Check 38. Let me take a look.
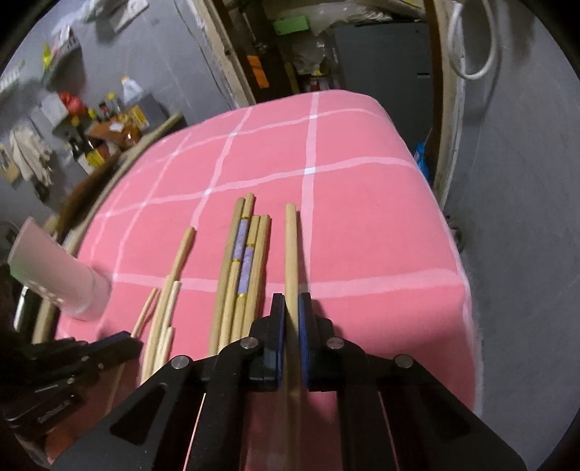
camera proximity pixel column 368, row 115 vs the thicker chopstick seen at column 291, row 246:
thicker chopstick seen at column 291, row 246
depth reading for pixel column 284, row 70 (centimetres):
114.5
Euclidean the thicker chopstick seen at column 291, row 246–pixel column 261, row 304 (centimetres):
4.0
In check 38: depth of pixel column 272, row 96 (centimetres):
113.5
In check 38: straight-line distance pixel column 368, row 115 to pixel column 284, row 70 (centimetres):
135.4
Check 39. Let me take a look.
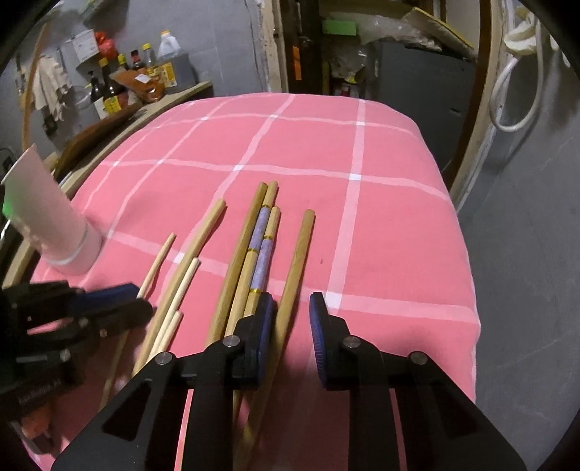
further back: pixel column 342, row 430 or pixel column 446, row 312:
pixel column 446, row 312
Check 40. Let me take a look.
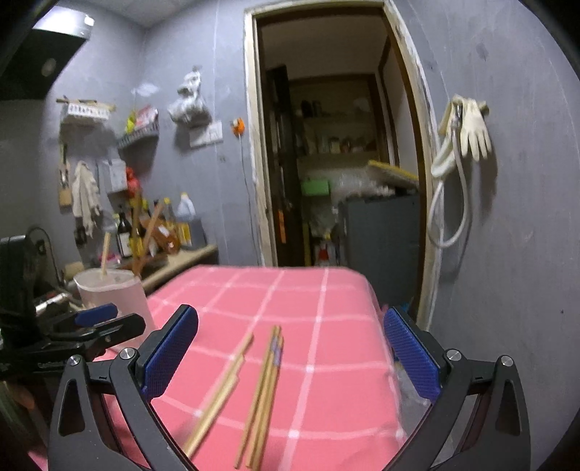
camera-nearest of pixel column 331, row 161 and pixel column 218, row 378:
pixel column 218, row 378
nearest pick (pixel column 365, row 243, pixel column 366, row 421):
pixel column 366, row 421
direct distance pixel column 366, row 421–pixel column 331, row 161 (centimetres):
210.5
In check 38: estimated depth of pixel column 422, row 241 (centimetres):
12.3
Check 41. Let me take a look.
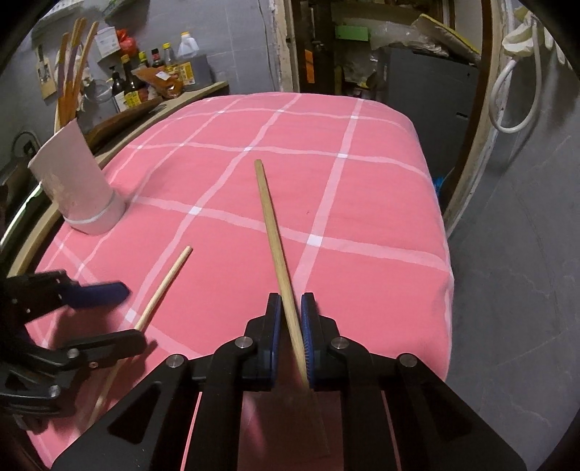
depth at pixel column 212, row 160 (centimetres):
23.2
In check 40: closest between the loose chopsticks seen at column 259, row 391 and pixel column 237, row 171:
loose chopsticks seen at column 259, row 391
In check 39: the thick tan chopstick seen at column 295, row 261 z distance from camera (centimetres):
13.1
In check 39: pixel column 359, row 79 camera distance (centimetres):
115.2
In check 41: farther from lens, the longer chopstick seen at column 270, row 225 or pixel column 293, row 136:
pixel column 293, row 136
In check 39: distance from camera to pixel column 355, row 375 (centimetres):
6.2
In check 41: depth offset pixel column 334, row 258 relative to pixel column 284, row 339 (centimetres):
3.1
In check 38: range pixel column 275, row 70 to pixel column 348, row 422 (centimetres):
151.9
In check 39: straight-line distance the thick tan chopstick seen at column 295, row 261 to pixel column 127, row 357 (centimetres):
13.1
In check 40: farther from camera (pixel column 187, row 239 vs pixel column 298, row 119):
pixel column 298, row 119
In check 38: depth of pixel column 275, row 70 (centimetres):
108.0
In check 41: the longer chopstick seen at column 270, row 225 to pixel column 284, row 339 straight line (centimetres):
8.0
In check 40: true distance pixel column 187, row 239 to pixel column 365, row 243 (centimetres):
90.1
